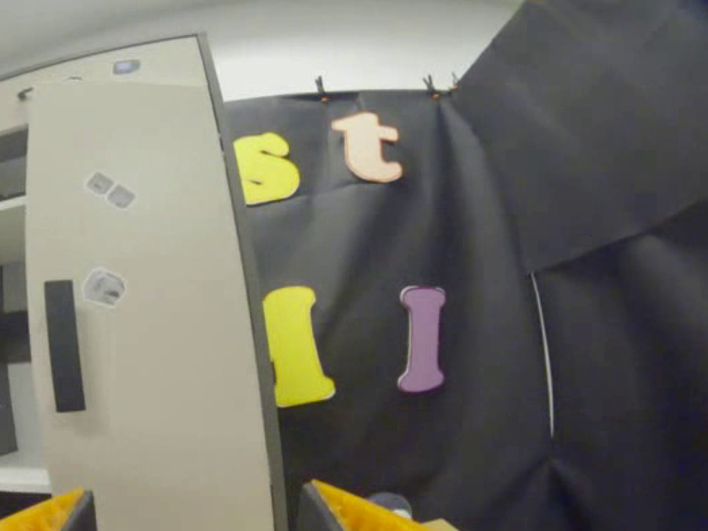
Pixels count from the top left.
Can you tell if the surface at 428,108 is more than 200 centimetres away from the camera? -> No
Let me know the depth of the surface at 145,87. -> Roughly 51.3 centimetres
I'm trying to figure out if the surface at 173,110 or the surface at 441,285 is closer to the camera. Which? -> The surface at 173,110
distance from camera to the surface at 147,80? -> Roughly 56.1 centimetres
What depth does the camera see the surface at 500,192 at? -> Roughly 120.7 centimetres
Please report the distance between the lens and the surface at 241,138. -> Roughly 116.4 centimetres
